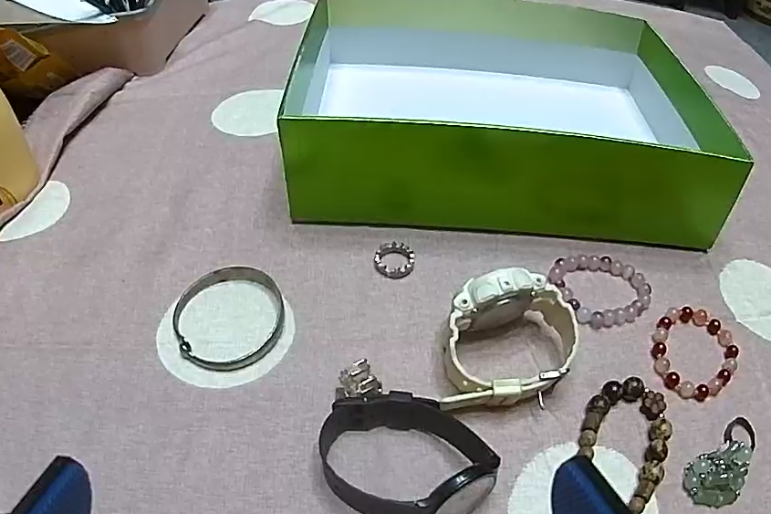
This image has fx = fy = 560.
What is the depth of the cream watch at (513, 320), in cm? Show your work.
True size ≈ 6.3 cm
Opposite edges: (504, 407), (520, 268)
Size in the image = √((520 − 504)² + (407 − 268)²) = 140 px
Depth = focal length × true size ÷ size in the image = 560 × 6.3 ÷ 140 = 25.2 cm
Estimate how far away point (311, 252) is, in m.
0.318
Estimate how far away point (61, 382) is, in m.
0.270
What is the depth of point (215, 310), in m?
0.294
